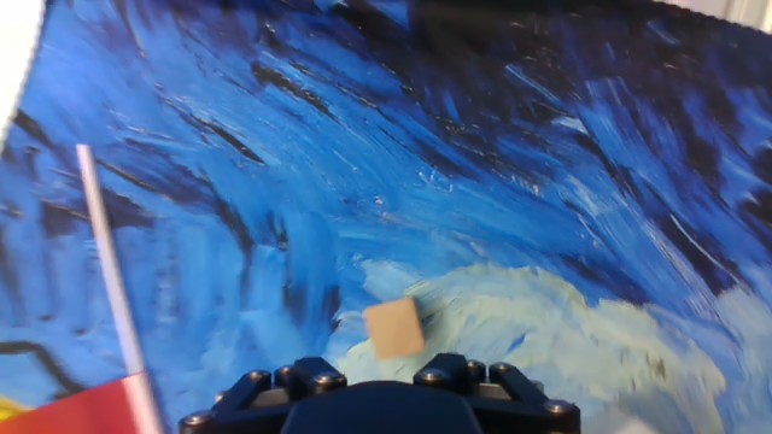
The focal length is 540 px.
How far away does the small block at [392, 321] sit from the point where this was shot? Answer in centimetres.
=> About 32 cm.
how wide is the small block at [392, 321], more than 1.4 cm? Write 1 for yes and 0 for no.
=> 1
